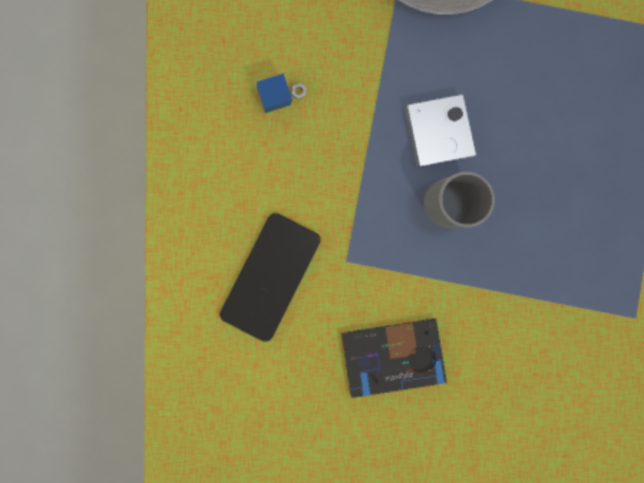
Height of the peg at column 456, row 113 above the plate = 0.3in
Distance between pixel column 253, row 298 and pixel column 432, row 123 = 11.6in
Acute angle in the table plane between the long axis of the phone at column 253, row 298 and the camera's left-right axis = 63 degrees
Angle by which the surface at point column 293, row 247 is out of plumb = 90 degrees
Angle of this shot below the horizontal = 84 degrees
